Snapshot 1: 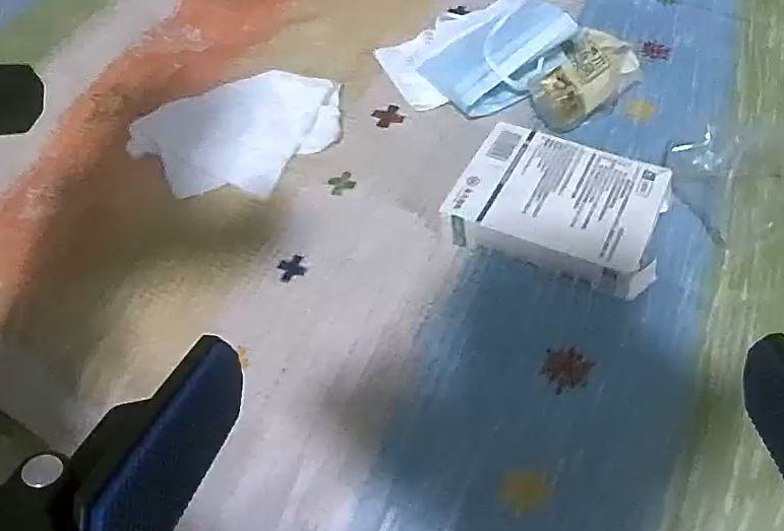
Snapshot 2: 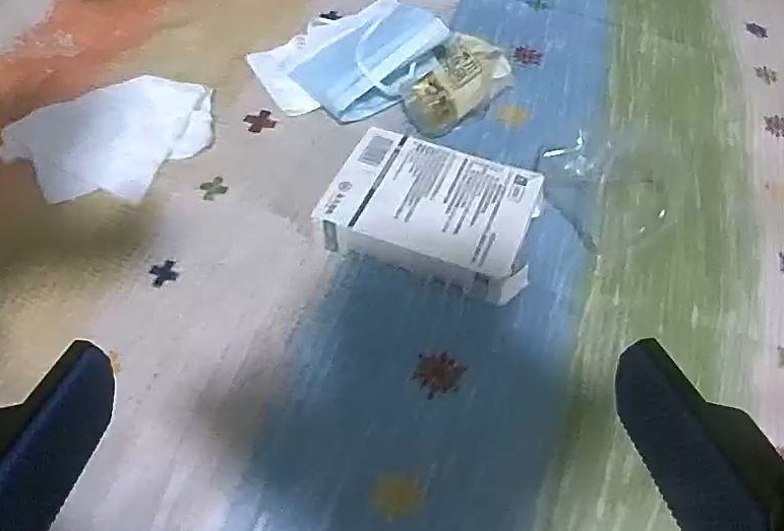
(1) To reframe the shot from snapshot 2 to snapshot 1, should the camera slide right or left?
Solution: left
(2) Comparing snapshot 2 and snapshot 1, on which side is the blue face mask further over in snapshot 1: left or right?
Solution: right
